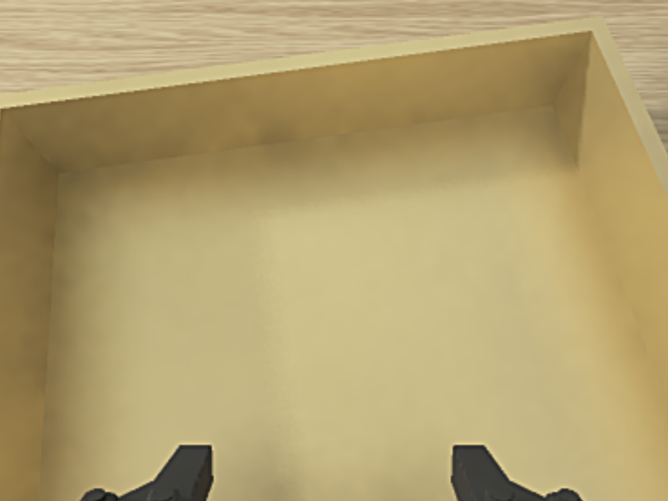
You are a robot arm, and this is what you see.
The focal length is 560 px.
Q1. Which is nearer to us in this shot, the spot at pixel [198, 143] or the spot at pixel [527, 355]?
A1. spot at pixel [527, 355]

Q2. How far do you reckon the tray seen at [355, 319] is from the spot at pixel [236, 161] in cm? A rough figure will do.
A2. 9

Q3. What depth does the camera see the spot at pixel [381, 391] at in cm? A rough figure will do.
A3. 21

